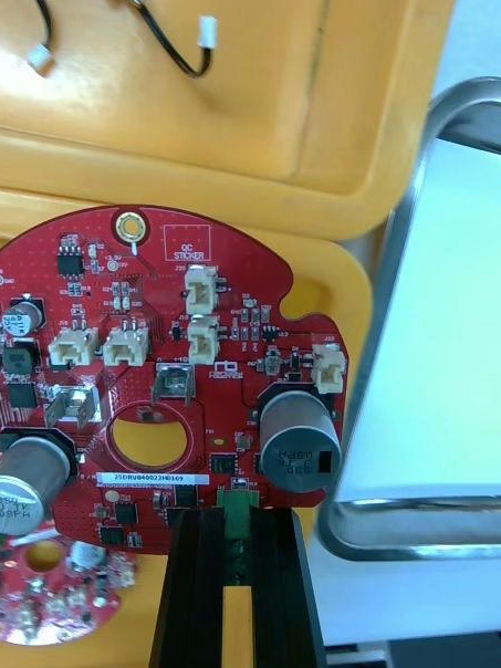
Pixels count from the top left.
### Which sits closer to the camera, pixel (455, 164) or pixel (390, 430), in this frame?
Pixel (455, 164)

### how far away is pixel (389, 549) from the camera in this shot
About 25.8 centimeters

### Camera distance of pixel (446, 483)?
About 29.3 centimeters

